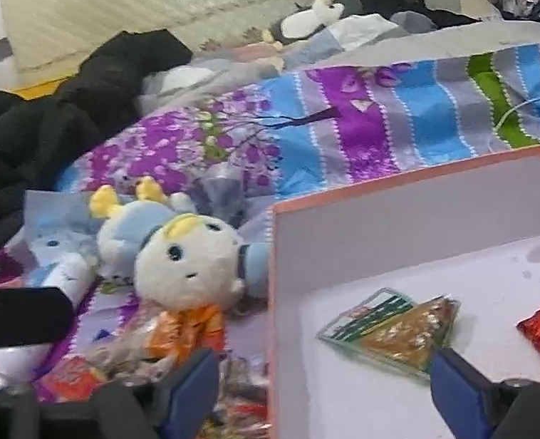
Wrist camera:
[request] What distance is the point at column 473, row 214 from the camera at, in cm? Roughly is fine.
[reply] Around 56 cm.
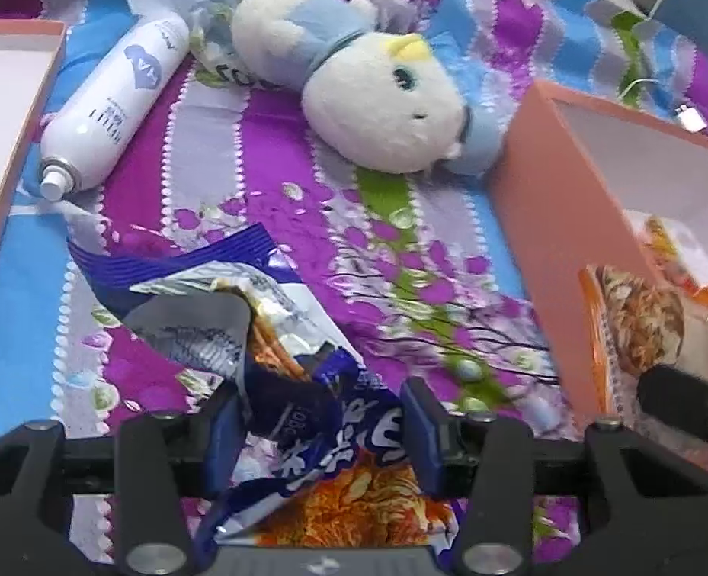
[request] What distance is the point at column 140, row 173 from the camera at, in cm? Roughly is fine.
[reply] Around 40 cm.
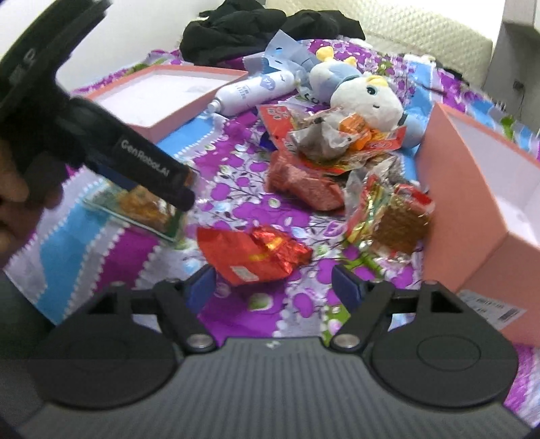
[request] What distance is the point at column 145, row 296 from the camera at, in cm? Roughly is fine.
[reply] Around 8 cm.
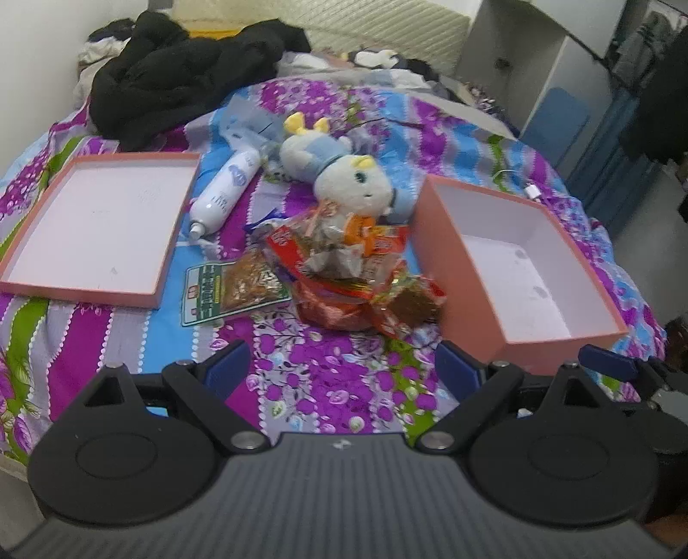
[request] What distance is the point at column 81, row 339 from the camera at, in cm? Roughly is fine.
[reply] Around 29 cm.
